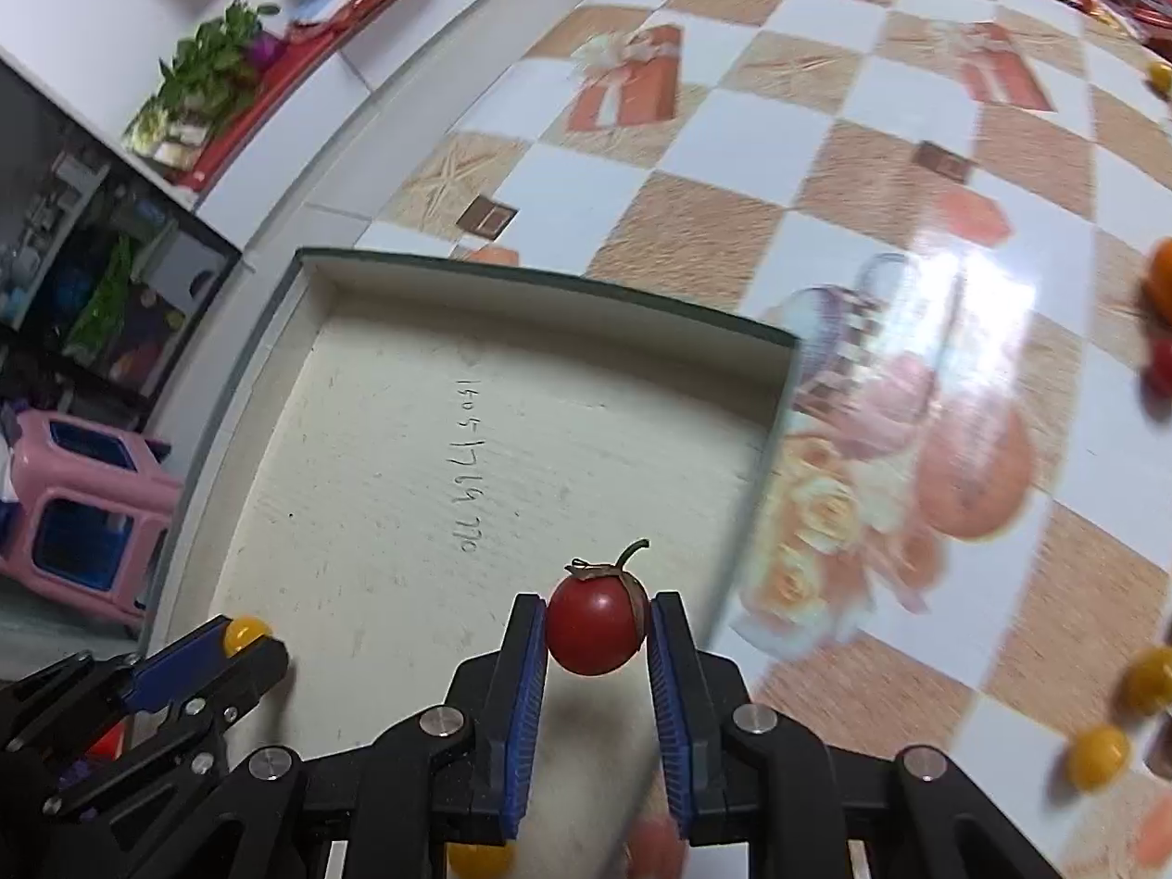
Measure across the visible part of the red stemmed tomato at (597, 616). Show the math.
Physical span ≈ 2.4 cm
Opposite edges: (597, 563), (597, 676)
Span in the image = 676 - 563 = 113 px
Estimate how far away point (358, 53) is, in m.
1.109
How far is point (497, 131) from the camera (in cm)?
25.2
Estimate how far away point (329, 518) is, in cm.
20.7
